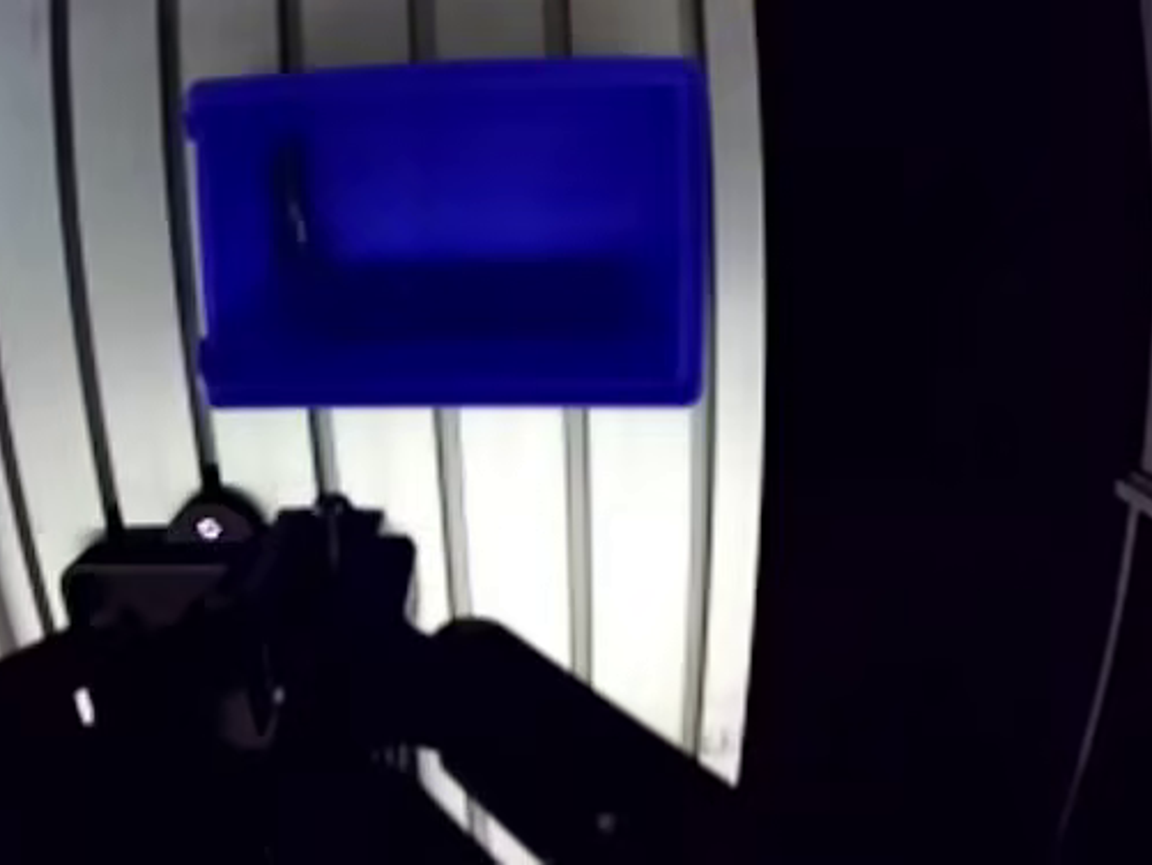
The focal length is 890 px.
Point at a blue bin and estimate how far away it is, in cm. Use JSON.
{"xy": [454, 205], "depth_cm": 31.5}
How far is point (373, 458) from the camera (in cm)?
34.7
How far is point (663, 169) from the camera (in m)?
0.306
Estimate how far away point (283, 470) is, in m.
0.350
